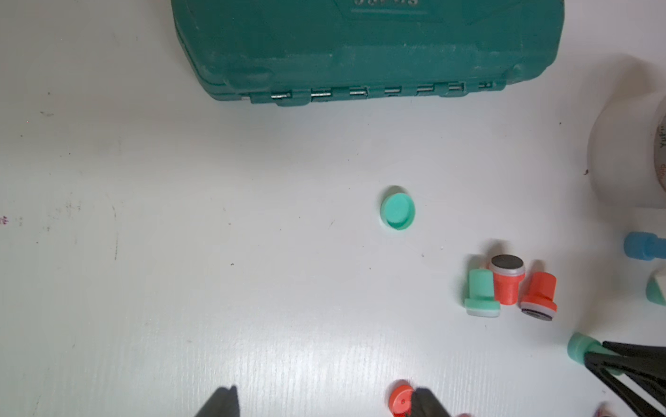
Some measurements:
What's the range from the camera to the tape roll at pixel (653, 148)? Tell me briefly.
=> Approximately 0.265 metres.
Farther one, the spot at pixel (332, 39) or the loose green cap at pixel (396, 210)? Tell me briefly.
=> The loose green cap at pixel (396, 210) sits farther back.
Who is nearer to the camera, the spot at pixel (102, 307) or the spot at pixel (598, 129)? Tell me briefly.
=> It's the spot at pixel (102, 307).
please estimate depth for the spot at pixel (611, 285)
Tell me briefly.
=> Looks like 0.324 metres.
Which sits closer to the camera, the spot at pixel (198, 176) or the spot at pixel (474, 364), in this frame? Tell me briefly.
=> Should be the spot at pixel (198, 176).
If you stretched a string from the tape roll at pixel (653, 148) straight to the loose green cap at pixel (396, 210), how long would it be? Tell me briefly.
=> Best guess: 0.216 metres.
